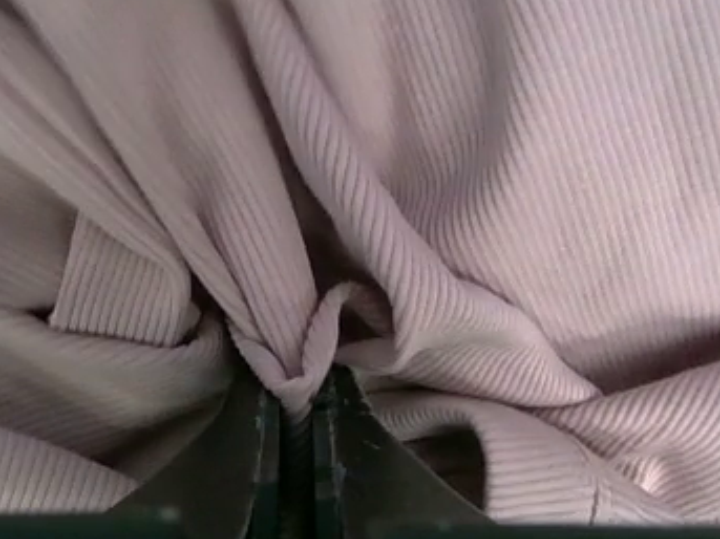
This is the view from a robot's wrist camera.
The spot at [557, 233] appears at a camera distance of 12.3 cm.
The spot at [223, 99] sits 12.0 cm from the camera.
The camera sees the spot at [538, 158] at a depth of 11.6 cm.
The range from the camera to the spot at [51, 328] is 12.5 cm.
The image puts the spot at [467, 386] at a depth of 13.2 cm.
